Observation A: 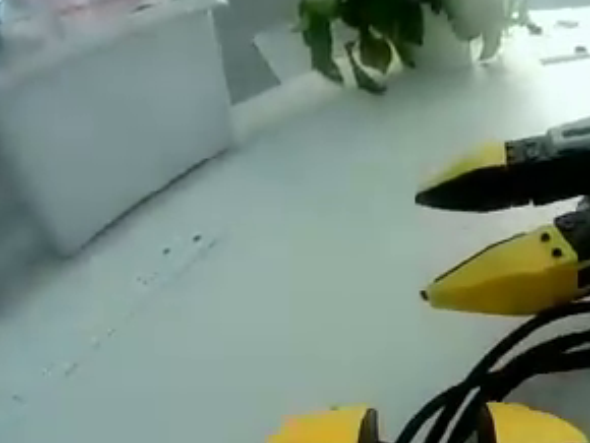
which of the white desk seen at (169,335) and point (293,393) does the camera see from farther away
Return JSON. {"result": "white desk seen at (169,335)"}
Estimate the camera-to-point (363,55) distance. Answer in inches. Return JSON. {"result_in": 29}
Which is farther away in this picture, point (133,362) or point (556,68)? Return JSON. {"result": "point (556,68)"}
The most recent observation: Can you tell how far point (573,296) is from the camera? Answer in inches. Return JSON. {"result_in": 5}
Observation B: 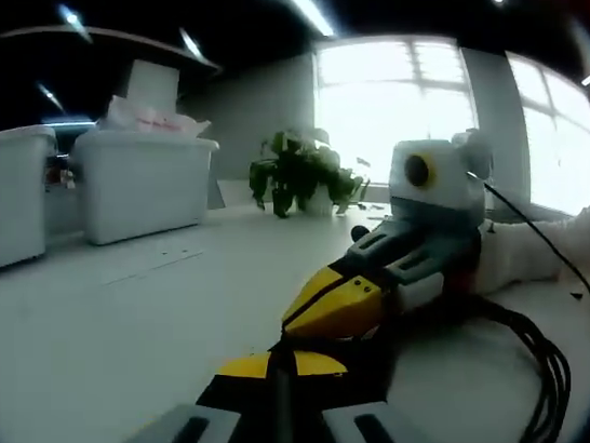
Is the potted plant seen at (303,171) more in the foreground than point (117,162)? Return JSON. {"result": false}
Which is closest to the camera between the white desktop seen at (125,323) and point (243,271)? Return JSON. {"result": "white desktop seen at (125,323)"}
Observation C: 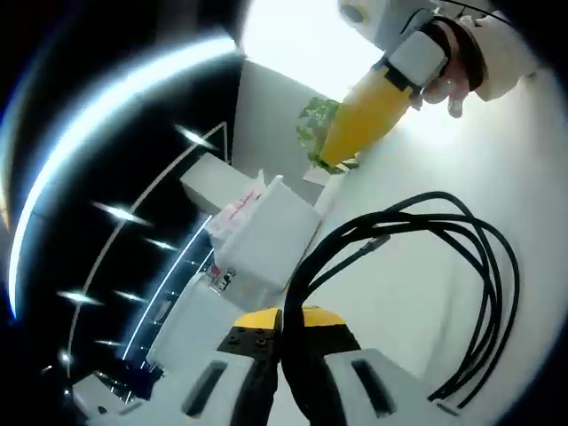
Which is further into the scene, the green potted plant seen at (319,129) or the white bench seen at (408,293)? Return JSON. {"result": "green potted plant"}
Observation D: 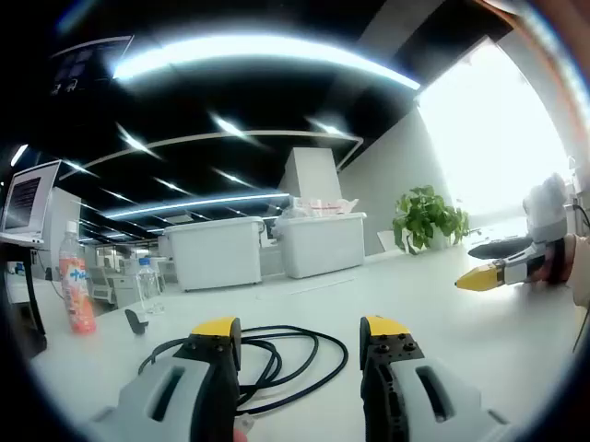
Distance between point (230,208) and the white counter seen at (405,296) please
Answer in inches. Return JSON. {"result_in": 207}
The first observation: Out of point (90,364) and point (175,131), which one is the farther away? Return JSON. {"result": "point (175,131)"}
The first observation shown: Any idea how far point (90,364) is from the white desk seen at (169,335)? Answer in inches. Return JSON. {"result_in": 3}
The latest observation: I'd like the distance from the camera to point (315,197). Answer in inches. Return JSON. {"result_in": 125}
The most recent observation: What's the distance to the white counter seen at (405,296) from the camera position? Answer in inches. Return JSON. {"result_in": 12}
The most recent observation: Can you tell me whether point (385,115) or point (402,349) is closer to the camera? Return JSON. {"result": "point (402,349)"}
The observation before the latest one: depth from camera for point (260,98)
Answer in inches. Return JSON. {"result_in": 96}
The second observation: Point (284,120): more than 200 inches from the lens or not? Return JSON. {"result": false}
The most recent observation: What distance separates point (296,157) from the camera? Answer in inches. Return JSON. {"result_in": 127}
